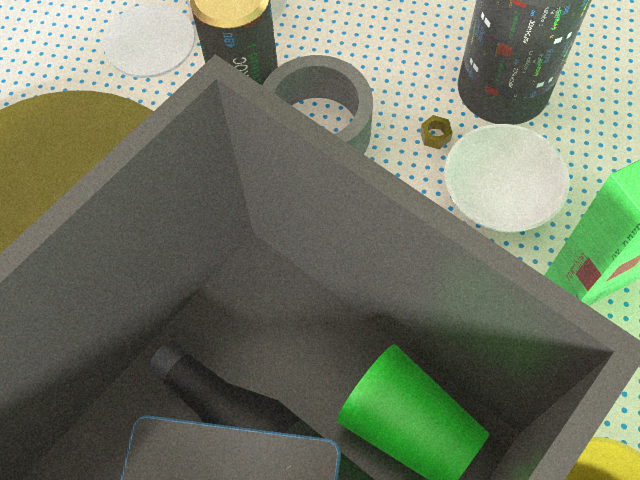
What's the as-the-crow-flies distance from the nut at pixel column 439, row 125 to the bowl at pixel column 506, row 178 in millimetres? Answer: 79 millimetres
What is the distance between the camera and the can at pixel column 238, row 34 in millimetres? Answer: 610 millimetres
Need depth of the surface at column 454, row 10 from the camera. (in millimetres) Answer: 755 millimetres
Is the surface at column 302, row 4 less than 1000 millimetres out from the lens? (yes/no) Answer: yes
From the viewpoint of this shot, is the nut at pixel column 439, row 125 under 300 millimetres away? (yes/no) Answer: no
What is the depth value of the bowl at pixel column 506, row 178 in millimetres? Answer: 667 millimetres
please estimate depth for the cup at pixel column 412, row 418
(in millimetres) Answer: 514 millimetres
